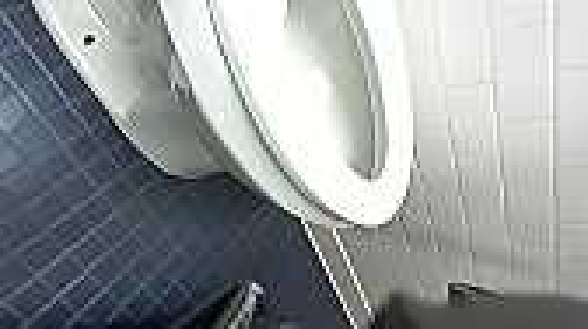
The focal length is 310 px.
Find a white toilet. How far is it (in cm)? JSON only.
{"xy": [253, 85], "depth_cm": 29.0}
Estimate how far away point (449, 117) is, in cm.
57.8
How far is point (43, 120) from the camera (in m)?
0.513
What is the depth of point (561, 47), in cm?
44.6
